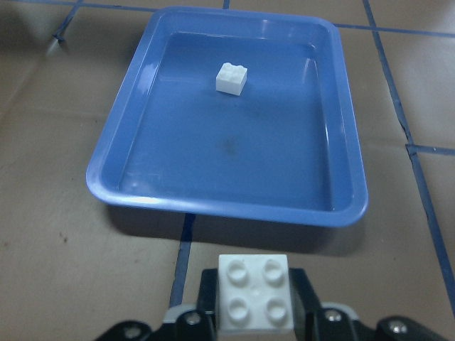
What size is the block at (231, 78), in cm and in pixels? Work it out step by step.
Actual span: about 3.8 cm
Edge pixels: (216, 75), (245, 82)
Apparent span = sqrt((245 - 216)^2 + (82 - 75)^2) = 30 px
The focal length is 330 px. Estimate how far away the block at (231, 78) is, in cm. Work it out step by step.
Distance = focal length * actual span / apparent span = 330 * 3.8 / 30 = 41.8 cm
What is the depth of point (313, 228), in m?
0.312
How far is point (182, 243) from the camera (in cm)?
29.9
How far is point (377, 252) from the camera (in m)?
0.300
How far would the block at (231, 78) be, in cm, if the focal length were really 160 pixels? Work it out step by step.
Distance = focal length * actual span / apparent span = 160 * 3.8 / 30 = 20.3 cm
